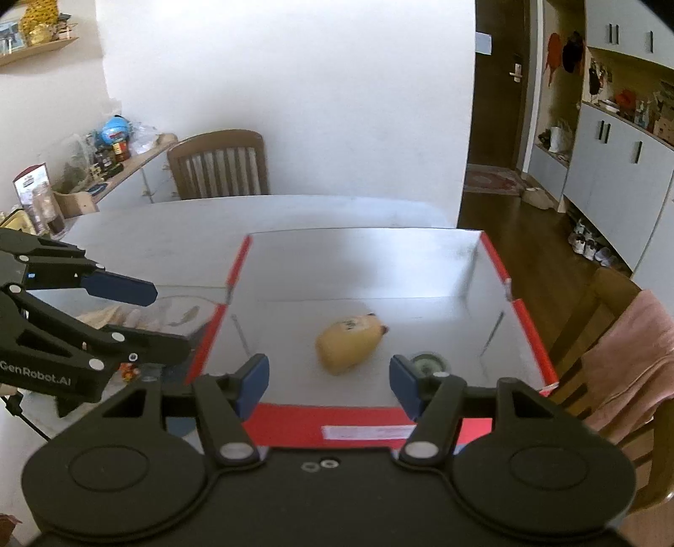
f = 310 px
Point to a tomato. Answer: No tomato visible
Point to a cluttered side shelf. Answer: 105,164
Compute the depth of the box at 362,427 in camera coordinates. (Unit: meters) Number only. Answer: 0.21
